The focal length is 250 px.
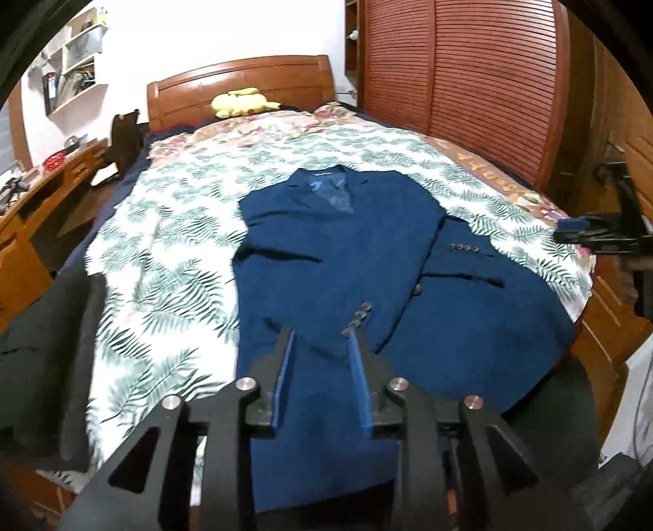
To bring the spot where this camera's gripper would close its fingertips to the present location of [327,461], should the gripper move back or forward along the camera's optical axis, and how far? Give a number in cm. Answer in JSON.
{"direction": "forward", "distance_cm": 4.2}

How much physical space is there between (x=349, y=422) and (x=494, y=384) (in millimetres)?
173

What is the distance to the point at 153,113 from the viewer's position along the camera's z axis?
4.043ft

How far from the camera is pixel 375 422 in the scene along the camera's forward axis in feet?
0.200

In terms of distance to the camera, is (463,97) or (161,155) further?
(161,155)

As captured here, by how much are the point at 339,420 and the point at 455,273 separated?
26.2cm

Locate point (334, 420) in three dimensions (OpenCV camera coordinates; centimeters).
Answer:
(0.9, 13.9, 20.3)

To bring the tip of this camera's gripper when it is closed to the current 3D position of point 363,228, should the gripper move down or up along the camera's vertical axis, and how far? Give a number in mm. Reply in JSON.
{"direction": "up", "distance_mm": 113}

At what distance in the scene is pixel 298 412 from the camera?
0.208 meters

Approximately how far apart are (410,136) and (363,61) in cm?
105.4

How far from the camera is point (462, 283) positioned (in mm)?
327

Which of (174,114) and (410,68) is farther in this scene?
(174,114)

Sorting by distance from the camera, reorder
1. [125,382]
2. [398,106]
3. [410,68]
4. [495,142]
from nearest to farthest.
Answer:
[125,382] → [495,142] → [410,68] → [398,106]

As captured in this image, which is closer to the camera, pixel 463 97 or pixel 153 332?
pixel 153 332

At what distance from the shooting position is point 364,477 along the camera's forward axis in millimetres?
159

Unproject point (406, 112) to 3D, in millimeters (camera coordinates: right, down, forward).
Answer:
(473, -919, 1183)

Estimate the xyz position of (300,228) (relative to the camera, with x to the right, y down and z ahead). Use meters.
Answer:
(-0.042, -0.076, 0.444)

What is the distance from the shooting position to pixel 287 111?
1.432 metres

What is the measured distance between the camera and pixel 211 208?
54.3 centimetres

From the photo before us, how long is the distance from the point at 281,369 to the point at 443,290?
30.2cm

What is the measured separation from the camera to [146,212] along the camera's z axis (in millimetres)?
561

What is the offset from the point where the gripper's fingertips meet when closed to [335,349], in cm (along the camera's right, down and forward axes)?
(1.2, 5.0, 13.3)

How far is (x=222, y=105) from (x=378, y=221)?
1.484m

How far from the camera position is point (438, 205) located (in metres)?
0.499

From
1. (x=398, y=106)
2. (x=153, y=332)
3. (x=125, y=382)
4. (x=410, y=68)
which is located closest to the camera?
(x=125, y=382)

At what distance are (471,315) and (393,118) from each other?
1.455 metres

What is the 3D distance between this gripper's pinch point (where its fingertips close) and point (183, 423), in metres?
0.086
